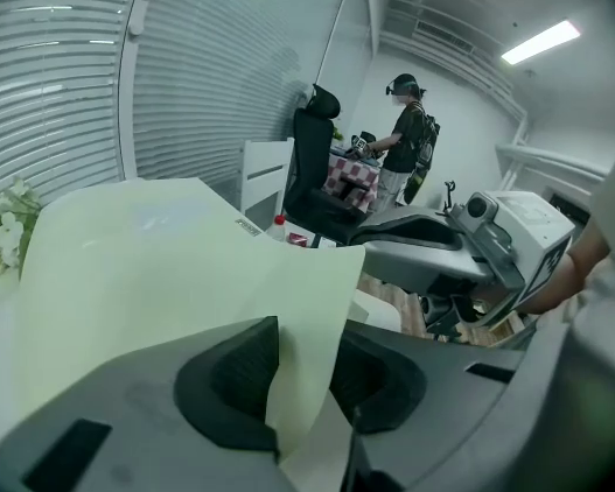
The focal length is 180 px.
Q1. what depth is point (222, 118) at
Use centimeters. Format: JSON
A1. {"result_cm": 46.2}

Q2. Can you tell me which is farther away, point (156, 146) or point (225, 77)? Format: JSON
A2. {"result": "point (225, 77)"}

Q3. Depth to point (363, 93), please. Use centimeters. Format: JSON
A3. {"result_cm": 230.2}

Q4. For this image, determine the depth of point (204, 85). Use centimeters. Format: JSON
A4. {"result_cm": 32.9}

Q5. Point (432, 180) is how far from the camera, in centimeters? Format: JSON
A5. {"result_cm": 276.0}

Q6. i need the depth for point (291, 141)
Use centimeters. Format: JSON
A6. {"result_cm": 71.0}

